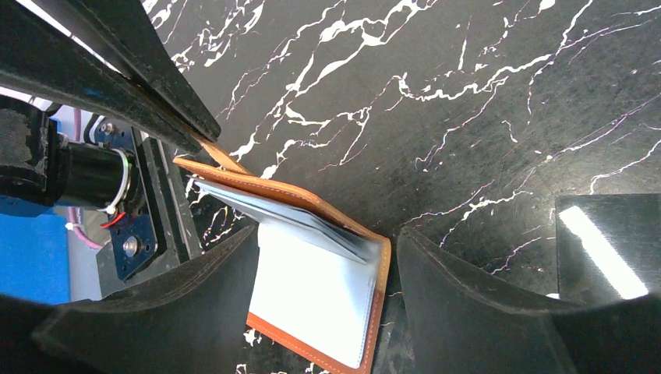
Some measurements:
depth order point (329,289) vs point (607,348) - farther: point (329,289)
point (620,254)-to-point (97,273) depth gap (cm): 22
point (638,174) distance from viewpoint (cm): 14
